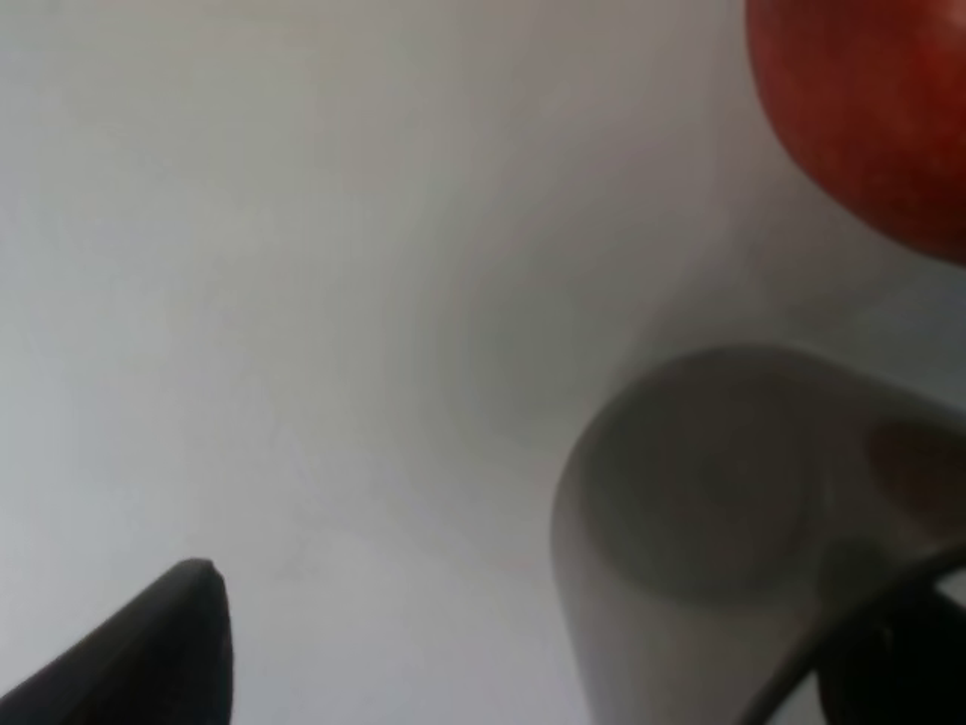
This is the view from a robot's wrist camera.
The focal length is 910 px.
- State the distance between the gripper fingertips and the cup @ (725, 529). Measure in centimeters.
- Estimated at 6.5 cm.
